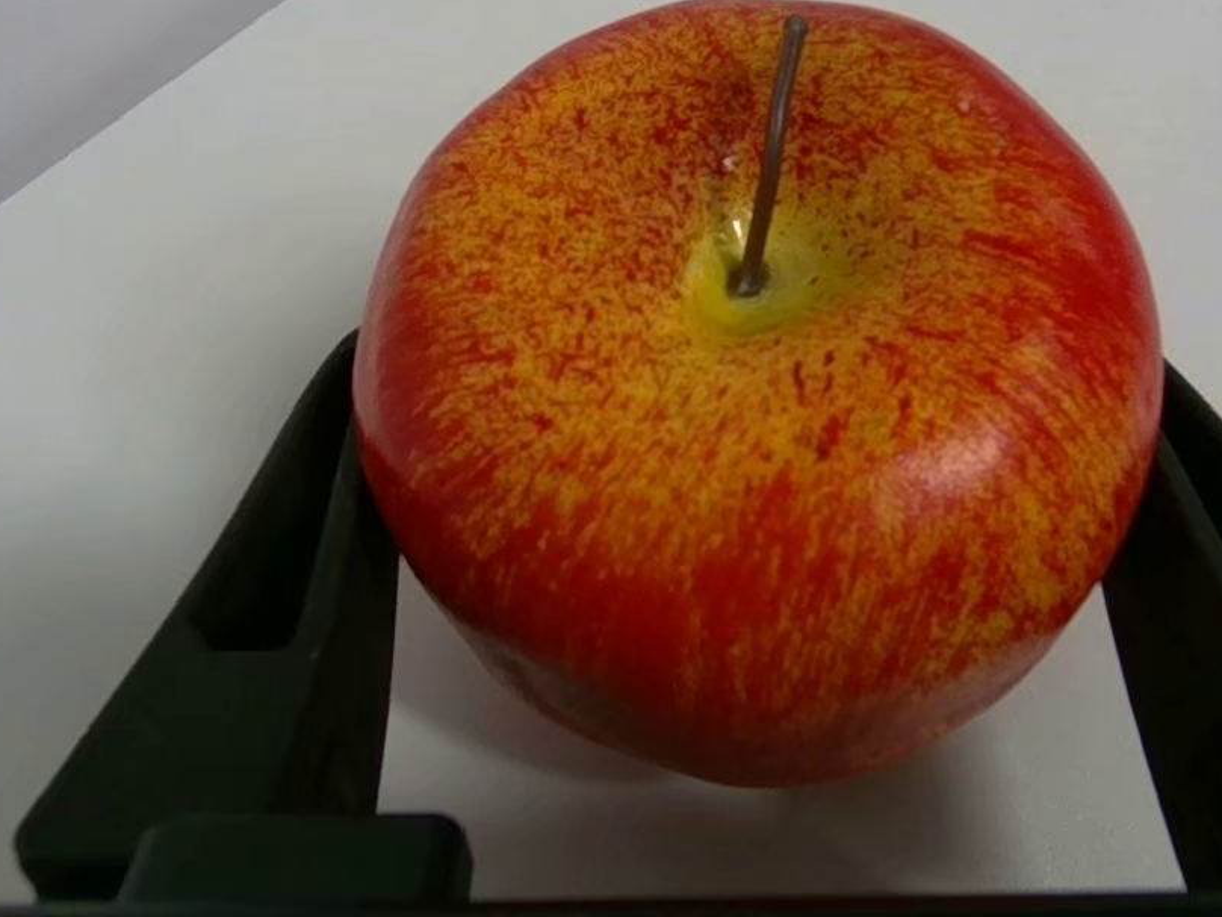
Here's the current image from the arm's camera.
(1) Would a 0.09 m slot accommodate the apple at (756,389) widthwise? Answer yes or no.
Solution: Yes
